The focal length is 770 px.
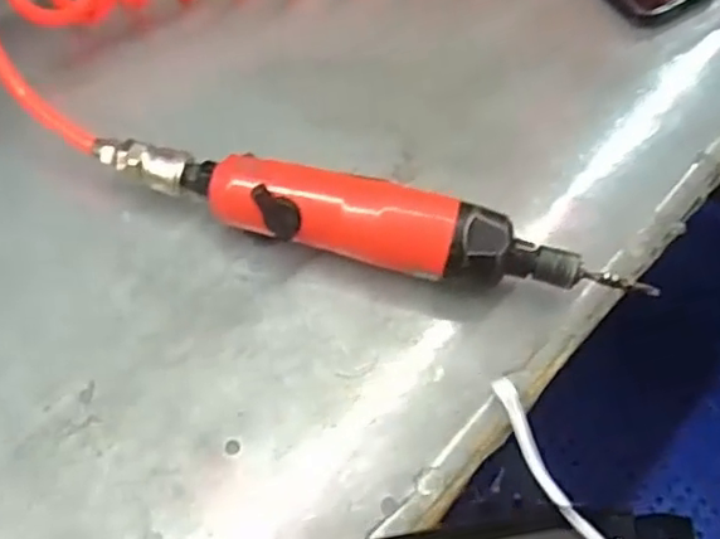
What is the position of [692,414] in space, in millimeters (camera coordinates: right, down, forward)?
(491, 214, 1133)

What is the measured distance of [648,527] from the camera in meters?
0.97

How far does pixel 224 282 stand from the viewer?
391 millimetres

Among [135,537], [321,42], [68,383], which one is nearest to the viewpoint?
[135,537]

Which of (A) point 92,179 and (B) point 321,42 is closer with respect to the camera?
(A) point 92,179

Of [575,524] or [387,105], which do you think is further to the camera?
[387,105]

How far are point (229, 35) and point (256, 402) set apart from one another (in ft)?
0.80

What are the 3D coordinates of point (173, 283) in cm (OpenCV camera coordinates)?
(-9.5, 0.7, 39.1)

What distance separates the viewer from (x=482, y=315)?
15.33 inches

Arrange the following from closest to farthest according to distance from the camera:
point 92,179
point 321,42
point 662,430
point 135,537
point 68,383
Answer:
point 135,537 < point 68,383 < point 92,179 < point 321,42 < point 662,430

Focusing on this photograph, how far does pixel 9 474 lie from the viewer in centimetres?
34.2

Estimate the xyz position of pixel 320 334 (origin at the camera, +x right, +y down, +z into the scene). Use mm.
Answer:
(-20, 32, 379)

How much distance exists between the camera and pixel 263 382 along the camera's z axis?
36.7 centimetres

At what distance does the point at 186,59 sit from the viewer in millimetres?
467

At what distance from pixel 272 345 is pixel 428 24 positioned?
0.23 m

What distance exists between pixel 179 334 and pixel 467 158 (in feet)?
0.61

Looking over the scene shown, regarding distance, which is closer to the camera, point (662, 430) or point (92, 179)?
point (92, 179)

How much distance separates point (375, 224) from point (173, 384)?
123mm

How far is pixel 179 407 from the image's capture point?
1.181ft

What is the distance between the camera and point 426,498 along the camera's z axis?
1.118ft

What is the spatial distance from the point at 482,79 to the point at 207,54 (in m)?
0.17

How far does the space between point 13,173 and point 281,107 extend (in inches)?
6.00

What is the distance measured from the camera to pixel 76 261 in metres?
0.39
